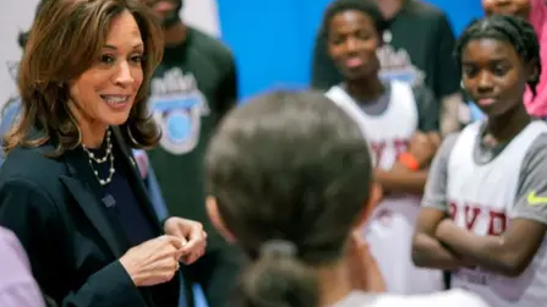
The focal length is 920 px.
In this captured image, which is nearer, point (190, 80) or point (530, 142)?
point (530, 142)

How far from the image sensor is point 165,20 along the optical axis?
3699 mm

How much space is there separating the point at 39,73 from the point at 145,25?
0.94 ft

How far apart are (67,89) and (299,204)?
100 cm

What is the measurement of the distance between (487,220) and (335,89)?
40.1 inches

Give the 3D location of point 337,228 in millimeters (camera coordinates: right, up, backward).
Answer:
(74, -86, -1059)

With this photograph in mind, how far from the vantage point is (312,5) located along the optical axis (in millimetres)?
4508

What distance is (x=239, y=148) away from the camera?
3.48 feet

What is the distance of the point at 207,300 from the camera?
329cm

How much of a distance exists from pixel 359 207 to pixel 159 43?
109 cm

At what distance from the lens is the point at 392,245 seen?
322 centimetres

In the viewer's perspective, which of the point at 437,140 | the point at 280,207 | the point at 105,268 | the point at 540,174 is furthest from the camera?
the point at 437,140

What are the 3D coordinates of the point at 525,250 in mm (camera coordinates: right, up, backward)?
(664, -255, -2415)

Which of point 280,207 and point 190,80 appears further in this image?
point 190,80

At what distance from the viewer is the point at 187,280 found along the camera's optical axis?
3.35 m

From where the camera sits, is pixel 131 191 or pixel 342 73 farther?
pixel 342 73

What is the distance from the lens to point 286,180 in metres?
1.03

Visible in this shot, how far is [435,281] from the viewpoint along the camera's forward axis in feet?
10.5

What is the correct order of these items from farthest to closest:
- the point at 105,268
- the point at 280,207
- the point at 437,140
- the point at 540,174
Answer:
the point at 437,140
the point at 540,174
the point at 105,268
the point at 280,207

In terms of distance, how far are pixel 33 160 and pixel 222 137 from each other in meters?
0.82

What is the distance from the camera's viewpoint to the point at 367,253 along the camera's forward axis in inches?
47.0

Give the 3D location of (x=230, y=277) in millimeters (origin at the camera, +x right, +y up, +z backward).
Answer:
(-153, -441, -3269)

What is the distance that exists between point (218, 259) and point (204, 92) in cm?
73
